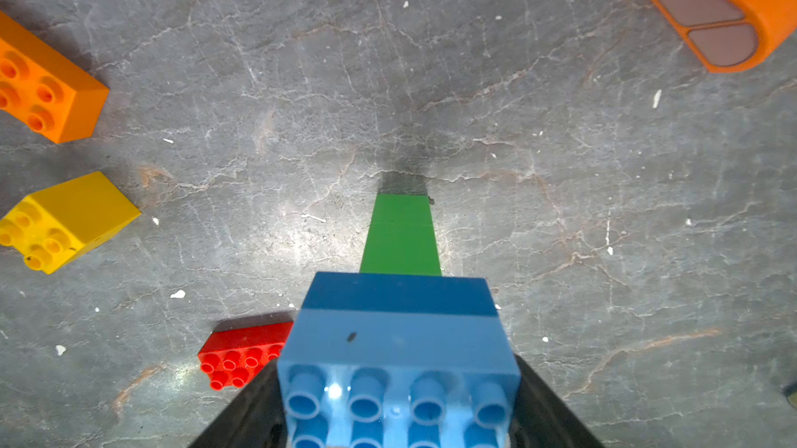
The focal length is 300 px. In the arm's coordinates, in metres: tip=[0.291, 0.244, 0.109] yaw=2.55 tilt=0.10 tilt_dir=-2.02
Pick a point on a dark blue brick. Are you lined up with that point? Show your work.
Dark blue brick: at (398, 293)
Going straight down, the gripper lands at: (398, 371)
Error right in the picture ≈ 0.000 m
Error up in the picture ≈ 0.019 m
Picture right, in the arm's axes = (cos(yaw), sin(yaw)) = (cos(2.55), sin(2.55)) = (-0.830, 0.558)
Picture up, in the arm's axes = (-sin(yaw), cos(yaw)) = (-0.558, -0.830)
Move = error right * picture right + error up * picture up = 0.000 * (-0.830, 0.558) + 0.019 * (-0.558, -0.830) = (-0.011, -0.016) m
Goal = tip + move = (0.291, 0.244) + (-0.011, -0.016) = (0.280, 0.228) m
Distance to move = sqrt((-0.011)^2 + (-0.016)^2) = 0.019 m
Lined up (within 0.02 m)? 0.019 < 0.02, so yes
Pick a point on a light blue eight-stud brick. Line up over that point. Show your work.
Light blue eight-stud brick: at (393, 402)
Going straight down, the gripper lands at: (398, 371)
Error right in the picture ≈ -0.001 m
Error up in the picture ≈ 0.007 m (as if seen from straight overhead; perspective puts the point's pixel below the landing spot)
Picture right, in the arm's axes = (cos(yaw), sin(yaw)) = (cos(2.55), sin(2.55)) = (-0.830, 0.558)
Picture up, in the arm's axes = (-sin(yaw), cos(yaw)) = (-0.558, -0.830)
Move = error right * picture right + error up * picture up = -0.001 * (-0.830, 0.558) + 0.007 * (-0.558, -0.830) = (-0.003, -0.006) m
Goal = tip + move = (0.291, 0.244) + (-0.003, -0.006) = (0.288, 0.238) m
Distance to move = sqrt((-0.003)^2 + (-0.006)^2) = 0.007 m
Lined up to begin with (within 0.02 m)? 0.007 < 0.02, so yes
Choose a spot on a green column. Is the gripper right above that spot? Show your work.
Green column: at (401, 236)
Going straight down, the gripper lands at: (398, 371)
Error right in the picture ≈ 0.000 m
Error up in the picture ≈ 0.017 m
Picture right, in the arm's axes = (cos(yaw), sin(yaw)) = (cos(2.55), sin(2.55)) = (-0.830, 0.558)
Picture up, in the arm's axes = (-sin(yaw), cos(yaw)) = (-0.558, -0.830)
Move = error right * picture right + error up * picture up = 0.000 * (-0.830, 0.558) + 0.017 * (-0.558, -0.830) = (-0.009, -0.014) m
Goal = tip + move = (0.291, 0.244) + (-0.009, -0.014) = (0.282, 0.230) m
Distance to move = sqrt((-0.009)^2 + (-0.014)^2) = 0.017 m
Lined up (within 0.02 m)? 0.017 < 0.02, so yes
